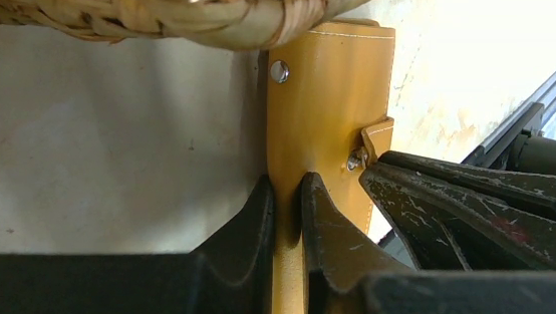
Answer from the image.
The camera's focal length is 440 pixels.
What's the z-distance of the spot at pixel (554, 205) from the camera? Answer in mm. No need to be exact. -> 112 mm
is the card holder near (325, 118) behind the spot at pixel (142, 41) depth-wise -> yes
